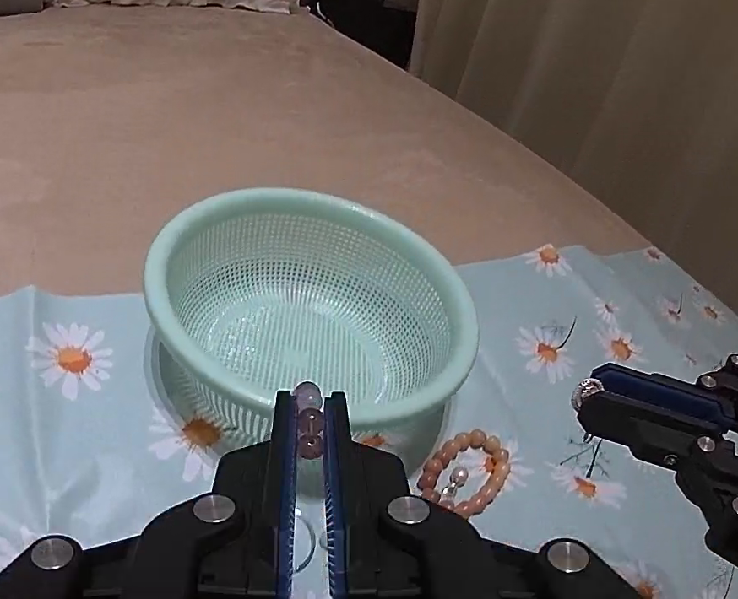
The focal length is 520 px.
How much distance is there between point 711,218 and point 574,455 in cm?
96.3

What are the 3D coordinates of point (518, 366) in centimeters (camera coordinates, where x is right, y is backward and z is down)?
(12.6, -42.2, 5.6)

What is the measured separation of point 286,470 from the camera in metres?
0.091

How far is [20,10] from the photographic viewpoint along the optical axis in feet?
2.832

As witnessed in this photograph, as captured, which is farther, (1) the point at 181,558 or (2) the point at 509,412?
(2) the point at 509,412

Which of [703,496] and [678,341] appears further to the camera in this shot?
[678,341]

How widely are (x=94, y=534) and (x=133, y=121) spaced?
0.498 metres

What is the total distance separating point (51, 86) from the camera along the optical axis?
584 mm

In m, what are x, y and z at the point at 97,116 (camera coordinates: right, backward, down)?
(-0.327, -0.544, -0.223)

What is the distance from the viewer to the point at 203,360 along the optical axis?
24.3cm

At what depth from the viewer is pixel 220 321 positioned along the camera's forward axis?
0.366 metres

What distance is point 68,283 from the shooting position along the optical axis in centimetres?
33.9

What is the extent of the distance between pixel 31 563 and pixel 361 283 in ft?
1.181

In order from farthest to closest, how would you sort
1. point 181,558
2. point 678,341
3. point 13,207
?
1. point 678,341
2. point 13,207
3. point 181,558

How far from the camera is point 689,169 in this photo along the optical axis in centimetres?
103.4

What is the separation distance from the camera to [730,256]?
39.02 inches

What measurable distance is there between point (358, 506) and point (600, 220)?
0.784 m

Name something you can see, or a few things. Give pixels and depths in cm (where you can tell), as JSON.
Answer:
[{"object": "pink bead necklace", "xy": [308, 427]}, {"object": "orange bead bracelet", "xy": [469, 473]}, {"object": "basket", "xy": [308, 313], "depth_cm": 40.0}, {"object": "beige bedspread", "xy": [55, 153], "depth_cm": 46.1}]
